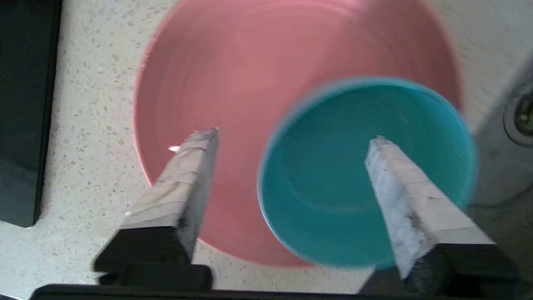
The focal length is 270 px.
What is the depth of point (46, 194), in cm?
21.9
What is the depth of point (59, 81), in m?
0.183
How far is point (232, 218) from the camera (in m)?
0.209
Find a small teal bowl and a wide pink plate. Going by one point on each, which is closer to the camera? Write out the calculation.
Small teal bowl: pixel (333, 183), depth ≈ 19.7 cm
Wide pink plate: pixel (233, 83), depth ≈ 17.5 cm
Comparison: 17.5 < 19.7
Closer: wide pink plate
